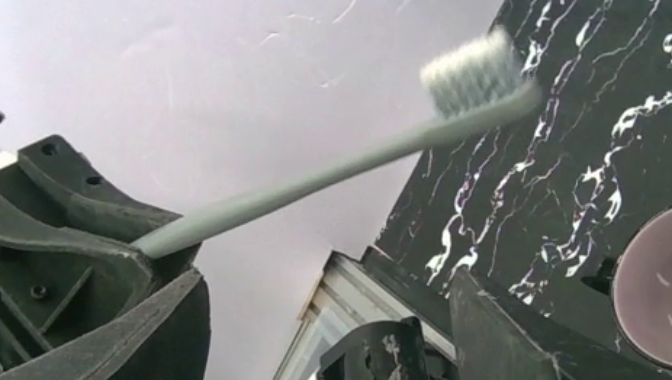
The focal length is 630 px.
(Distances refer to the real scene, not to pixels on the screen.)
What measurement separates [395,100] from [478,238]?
236mm

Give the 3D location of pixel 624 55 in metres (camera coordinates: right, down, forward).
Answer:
(0.250, -0.116, 0.542)

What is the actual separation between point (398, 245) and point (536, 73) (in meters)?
0.23

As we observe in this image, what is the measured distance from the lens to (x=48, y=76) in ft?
2.03

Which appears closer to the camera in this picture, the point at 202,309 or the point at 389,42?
the point at 202,309

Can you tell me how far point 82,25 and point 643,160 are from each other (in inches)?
20.57

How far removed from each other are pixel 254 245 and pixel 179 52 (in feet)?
0.77

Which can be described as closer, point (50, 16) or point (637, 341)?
point (637, 341)

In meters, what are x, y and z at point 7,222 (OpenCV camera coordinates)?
(-0.133, 0.013, 0.254)

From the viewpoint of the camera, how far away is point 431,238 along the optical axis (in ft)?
2.14

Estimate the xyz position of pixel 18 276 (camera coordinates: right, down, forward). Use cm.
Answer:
(-13.0, 3.6, 25.7)

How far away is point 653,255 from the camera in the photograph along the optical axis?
0.33m

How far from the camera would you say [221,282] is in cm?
74.0

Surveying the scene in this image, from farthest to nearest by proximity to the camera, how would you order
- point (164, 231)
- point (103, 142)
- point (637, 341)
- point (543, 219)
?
point (103, 142), point (543, 219), point (637, 341), point (164, 231)

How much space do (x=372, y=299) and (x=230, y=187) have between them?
20.3 cm

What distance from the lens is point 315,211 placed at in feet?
2.50

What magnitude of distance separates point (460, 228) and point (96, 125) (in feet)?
1.26

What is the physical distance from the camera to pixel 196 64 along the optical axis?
66.8 centimetres

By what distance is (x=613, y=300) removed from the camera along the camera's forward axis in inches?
12.58

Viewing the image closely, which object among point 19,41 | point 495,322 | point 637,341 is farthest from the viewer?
point 19,41

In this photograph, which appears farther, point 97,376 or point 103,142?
point 103,142

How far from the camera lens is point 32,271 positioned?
0.26 m

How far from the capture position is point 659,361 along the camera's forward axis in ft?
0.94
